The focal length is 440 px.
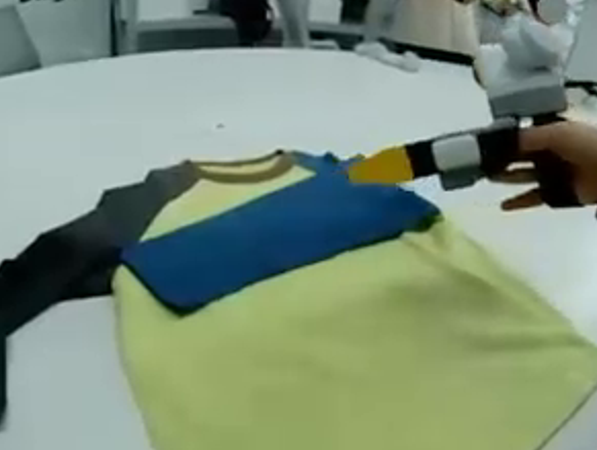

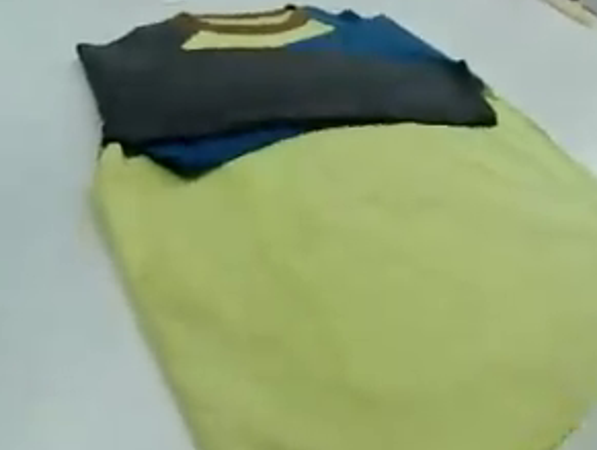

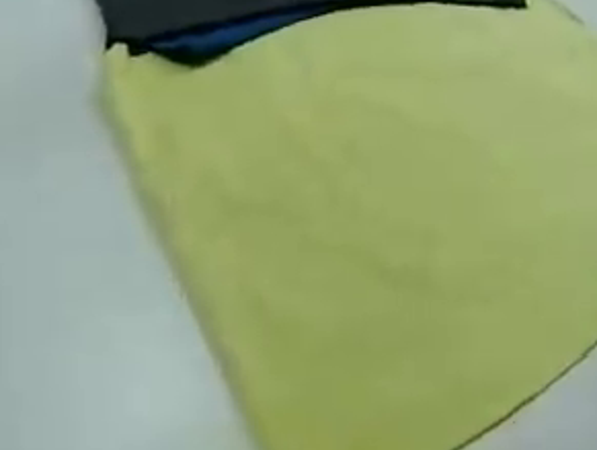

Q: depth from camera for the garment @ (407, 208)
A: 16.7 cm
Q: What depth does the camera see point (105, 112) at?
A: 19.7 cm
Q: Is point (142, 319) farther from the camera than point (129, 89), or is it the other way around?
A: point (129, 89)
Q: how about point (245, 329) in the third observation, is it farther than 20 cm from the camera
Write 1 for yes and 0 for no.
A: 0
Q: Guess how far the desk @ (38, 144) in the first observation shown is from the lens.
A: 52.6 cm
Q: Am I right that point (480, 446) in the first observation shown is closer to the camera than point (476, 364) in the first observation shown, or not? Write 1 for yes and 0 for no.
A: 1
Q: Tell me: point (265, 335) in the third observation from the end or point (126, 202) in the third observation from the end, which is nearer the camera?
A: point (265, 335) in the third observation from the end
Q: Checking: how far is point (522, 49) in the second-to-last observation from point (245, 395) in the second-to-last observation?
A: 59.9 cm
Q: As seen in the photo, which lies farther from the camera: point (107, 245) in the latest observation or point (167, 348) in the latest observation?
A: point (107, 245) in the latest observation
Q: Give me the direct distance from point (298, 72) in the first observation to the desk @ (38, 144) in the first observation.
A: 61.4 cm
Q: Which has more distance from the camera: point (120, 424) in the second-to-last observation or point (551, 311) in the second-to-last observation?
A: point (551, 311) in the second-to-last observation
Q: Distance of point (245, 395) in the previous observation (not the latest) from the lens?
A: 15.3 cm
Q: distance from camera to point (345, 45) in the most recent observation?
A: 22.5 cm
